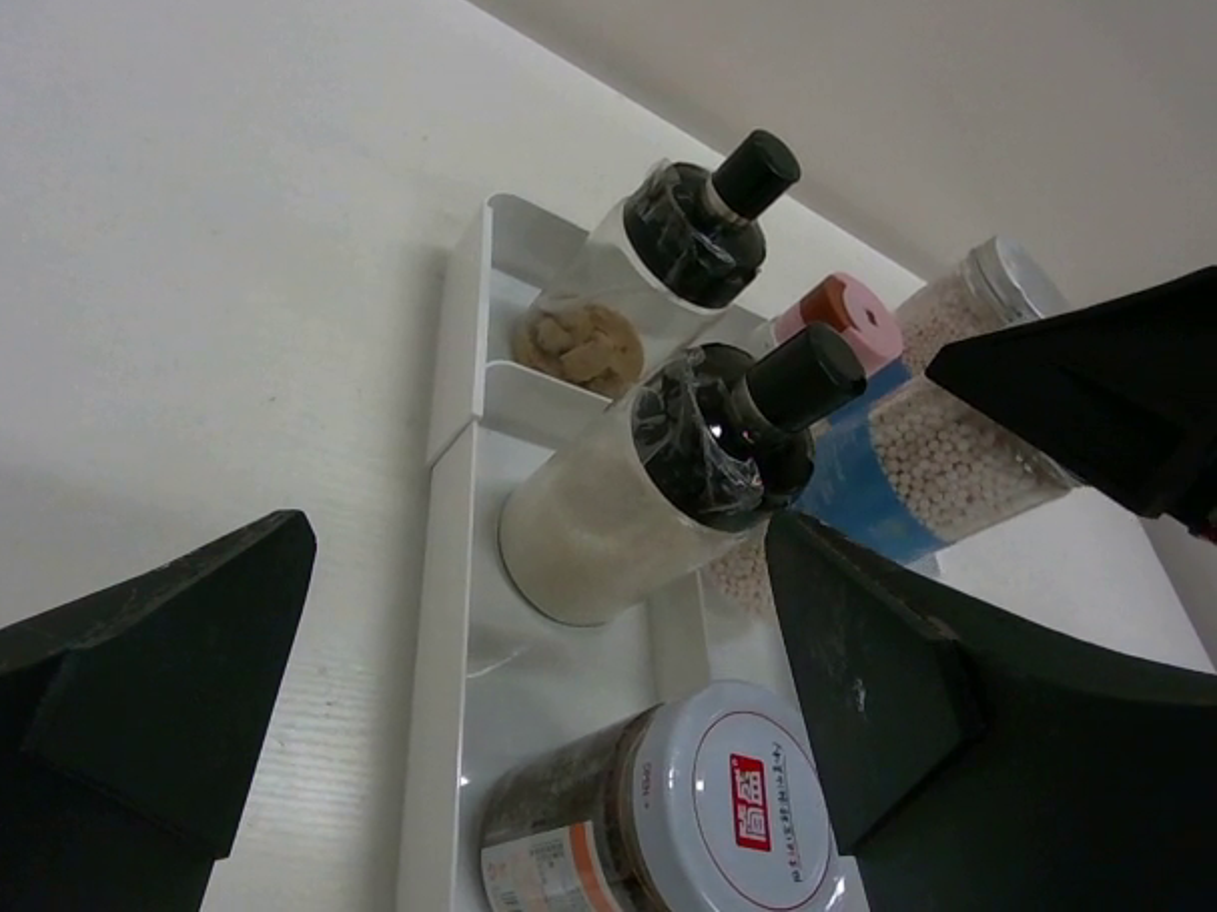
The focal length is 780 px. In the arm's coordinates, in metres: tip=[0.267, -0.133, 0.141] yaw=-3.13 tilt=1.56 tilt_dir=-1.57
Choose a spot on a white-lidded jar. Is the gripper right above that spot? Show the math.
White-lidded jar: pixel (708, 802)
Going straight down, the gripper lands at: (310, 725)
Gap right in the picture ≈ 0.067 m
Gap up in the picture ≈ -0.034 m
Picture right, in the arm's axes = (cos(yaw), sin(yaw)) = (cos(-3.13), sin(-3.13)) = (-1.000, -0.012)
Picture up, in the arm's axes = (-sin(yaw), cos(yaw)) = (0.012, -1.000)
Move = gap right × picture right + gap up × picture up = 0.067 × (-1.000, -0.012) + (-0.034) × (0.012, -1.000) = (-0.067, 0.033) m
Target = tip + move = (0.267, -0.133) + (-0.067, 0.033) = (0.200, -0.100) m
Distance to move = √((-0.067)² + 0.033²) = 0.075 m
Lined up (within 0.02 m)? 0.075 ≥ 0.02, so no
